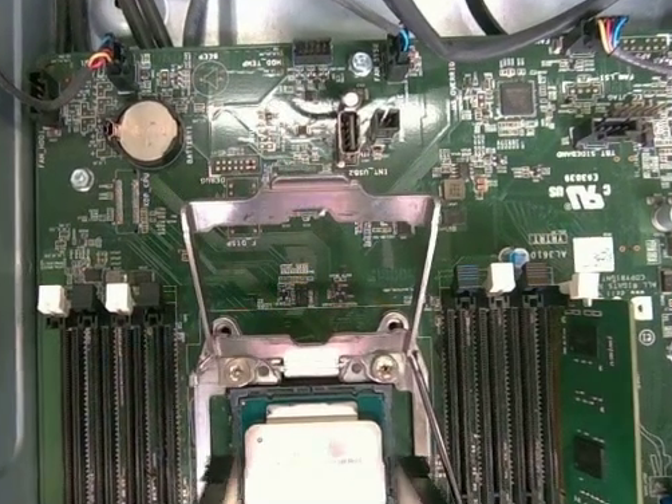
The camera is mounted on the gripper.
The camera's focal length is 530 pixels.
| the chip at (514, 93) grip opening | 1.2cm |
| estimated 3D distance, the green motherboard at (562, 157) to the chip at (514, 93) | 2.7cm |
